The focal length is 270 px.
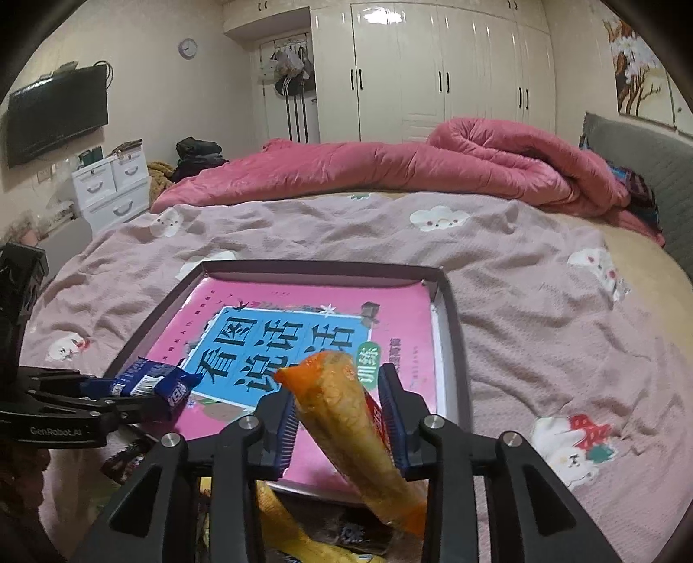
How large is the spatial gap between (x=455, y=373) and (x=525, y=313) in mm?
104

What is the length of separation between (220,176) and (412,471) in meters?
0.85

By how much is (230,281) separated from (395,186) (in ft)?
1.65

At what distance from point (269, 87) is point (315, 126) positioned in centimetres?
83.8

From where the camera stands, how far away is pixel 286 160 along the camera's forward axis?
0.70 metres

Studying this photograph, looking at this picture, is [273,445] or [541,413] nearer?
[273,445]

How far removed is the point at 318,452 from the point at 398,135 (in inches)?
102.36

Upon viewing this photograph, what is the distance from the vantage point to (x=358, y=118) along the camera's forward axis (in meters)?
2.06

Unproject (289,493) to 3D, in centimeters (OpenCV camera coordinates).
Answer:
(-3.0, 10.7, 11.9)

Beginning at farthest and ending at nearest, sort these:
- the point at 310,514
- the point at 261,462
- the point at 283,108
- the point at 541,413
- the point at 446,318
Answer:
1. the point at 283,108
2. the point at 446,318
3. the point at 541,413
4. the point at 310,514
5. the point at 261,462

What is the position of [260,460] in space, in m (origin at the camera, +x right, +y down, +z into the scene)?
(-0.023, 0.044, 0.063)

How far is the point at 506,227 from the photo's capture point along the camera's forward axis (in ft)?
1.18

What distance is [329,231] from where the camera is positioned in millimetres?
377

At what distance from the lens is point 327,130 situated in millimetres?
2185

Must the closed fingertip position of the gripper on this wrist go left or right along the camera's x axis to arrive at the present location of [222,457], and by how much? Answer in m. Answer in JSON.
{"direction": "left", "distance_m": 0.033}

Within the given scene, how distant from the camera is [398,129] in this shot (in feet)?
6.72

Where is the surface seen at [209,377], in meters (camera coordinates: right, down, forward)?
(-0.118, 0.066, 0.207)

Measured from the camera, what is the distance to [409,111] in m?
1.92

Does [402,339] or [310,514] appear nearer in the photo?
[310,514]

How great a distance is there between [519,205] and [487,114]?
7.428 ft

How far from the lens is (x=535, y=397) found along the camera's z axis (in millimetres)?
166

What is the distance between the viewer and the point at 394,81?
5.717ft

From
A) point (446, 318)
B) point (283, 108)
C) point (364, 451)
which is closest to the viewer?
point (364, 451)

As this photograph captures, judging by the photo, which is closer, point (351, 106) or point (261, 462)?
point (261, 462)

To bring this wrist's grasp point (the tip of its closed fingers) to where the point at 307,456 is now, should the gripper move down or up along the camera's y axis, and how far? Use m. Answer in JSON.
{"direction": "down", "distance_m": 0.064}

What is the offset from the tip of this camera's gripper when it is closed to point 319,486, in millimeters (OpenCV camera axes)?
(-16, 77, 7)

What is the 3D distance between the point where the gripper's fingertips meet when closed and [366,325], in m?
0.12
